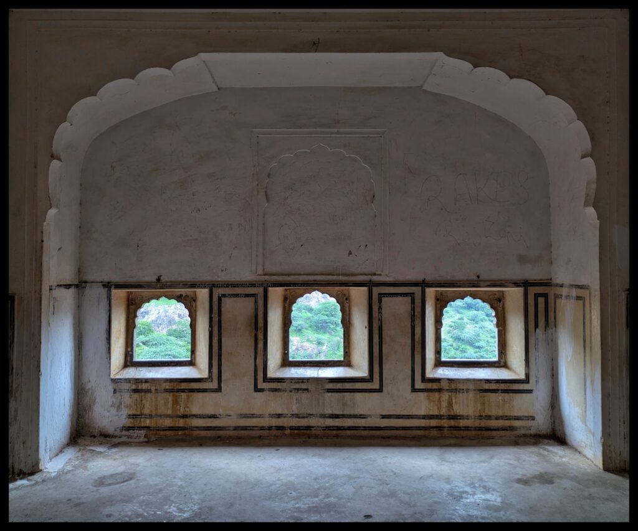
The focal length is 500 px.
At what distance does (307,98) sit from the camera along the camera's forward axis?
3.78 m

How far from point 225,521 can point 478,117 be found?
323 cm

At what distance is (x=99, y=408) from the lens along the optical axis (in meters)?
3.71

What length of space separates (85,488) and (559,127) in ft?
12.5

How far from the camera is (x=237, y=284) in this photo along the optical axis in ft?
12.3

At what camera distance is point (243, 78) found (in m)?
3.61

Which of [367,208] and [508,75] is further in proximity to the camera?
[367,208]

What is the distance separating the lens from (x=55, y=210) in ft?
10.5

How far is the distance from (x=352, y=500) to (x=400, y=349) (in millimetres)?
1264

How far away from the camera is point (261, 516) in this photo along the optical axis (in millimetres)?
2578

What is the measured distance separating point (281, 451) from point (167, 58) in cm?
275

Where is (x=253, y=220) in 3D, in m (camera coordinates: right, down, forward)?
(-0.50, -0.34, 3.74)

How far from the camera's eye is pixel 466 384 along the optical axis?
3.74 metres

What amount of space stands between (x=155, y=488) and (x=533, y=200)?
328 centimetres

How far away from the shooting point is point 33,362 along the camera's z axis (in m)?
3.11

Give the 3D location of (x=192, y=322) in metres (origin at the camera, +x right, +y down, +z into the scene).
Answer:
(-1.02, 0.46, 3.99)

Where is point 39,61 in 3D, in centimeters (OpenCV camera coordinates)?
(-178, -130, 317)

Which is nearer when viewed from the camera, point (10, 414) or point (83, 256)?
point (10, 414)

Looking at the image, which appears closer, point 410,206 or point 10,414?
point 10,414

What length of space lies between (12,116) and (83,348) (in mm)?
1674

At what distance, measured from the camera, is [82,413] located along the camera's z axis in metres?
3.71
